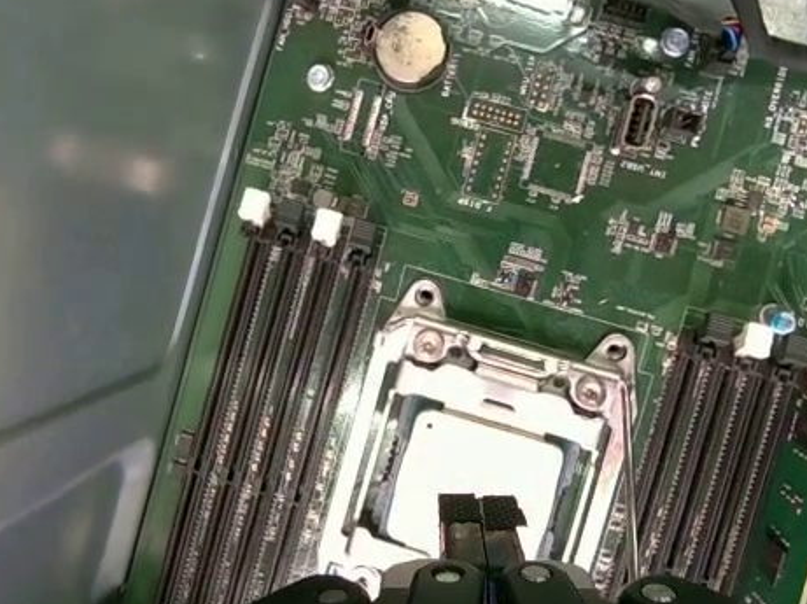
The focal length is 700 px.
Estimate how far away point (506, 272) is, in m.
0.196
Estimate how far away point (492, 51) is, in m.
0.197
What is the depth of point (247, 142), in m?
0.203
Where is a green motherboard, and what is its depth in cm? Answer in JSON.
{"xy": [596, 174], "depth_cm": 19.4}
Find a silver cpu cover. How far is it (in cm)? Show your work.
Position in the image: (468, 410)
Edges: (353, 423), (615, 493)
Size in pixels = sqrt((615 - 353)^2 + (493 - 423)^2) = 271 px
Physical size ≈ 7.6 cm
Depth = focal length * physical size / size in pixels = 700 * 7.6 / 271 = 19.6 cm
